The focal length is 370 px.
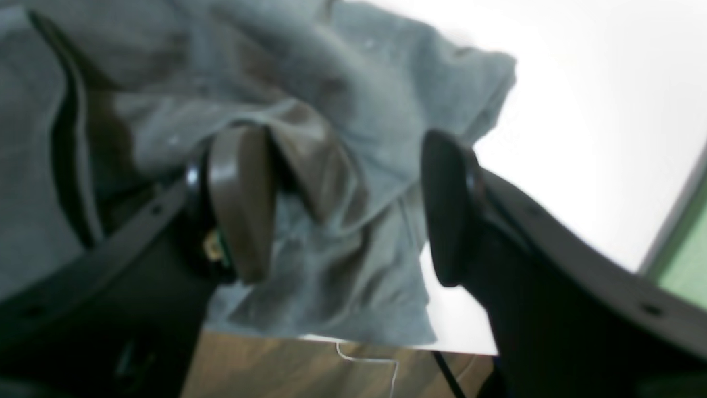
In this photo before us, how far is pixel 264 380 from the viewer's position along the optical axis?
1182 millimetres

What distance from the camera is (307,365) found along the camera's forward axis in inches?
46.98

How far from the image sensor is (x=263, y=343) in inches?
44.78

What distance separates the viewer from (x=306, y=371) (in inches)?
47.27

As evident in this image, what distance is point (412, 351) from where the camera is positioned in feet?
4.105

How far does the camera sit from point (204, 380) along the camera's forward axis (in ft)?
3.741

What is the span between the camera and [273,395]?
121.0 cm
